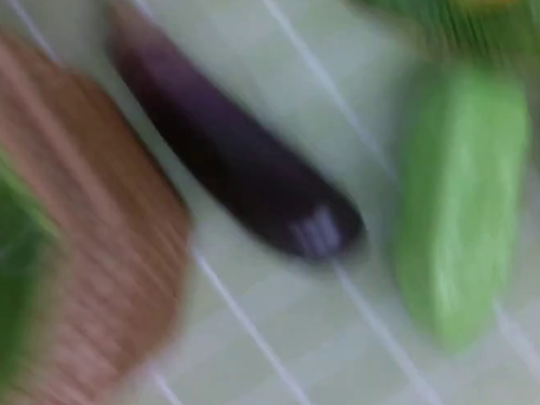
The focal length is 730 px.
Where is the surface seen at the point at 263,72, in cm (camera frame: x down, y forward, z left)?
(-5.9, 33.7, 0.3)

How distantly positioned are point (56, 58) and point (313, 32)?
11.8cm

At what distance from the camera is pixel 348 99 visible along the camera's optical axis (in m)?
0.333

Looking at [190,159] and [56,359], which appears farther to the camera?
[190,159]

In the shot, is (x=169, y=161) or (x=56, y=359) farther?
(x=169, y=161)

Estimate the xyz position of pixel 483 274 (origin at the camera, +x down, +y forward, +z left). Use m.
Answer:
(0.029, 0.289, -0.086)

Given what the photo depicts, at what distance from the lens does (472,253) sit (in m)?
0.286

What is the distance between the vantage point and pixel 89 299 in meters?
0.235

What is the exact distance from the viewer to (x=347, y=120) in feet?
1.088

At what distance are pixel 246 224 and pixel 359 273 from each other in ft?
0.188

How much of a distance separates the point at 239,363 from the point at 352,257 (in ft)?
0.224

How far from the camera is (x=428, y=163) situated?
0.947 ft

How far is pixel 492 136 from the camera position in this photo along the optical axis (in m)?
0.289

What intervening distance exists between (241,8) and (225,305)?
13.6 centimetres

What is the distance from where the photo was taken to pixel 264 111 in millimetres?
335

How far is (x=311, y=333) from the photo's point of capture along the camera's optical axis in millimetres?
321

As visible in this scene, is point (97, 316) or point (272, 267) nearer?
point (97, 316)

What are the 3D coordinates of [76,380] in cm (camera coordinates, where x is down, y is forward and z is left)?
(5.4, 22.4, 5.8)

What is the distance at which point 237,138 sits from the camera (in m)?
0.307

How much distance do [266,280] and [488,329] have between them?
100mm

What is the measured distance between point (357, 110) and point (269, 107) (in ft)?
0.130
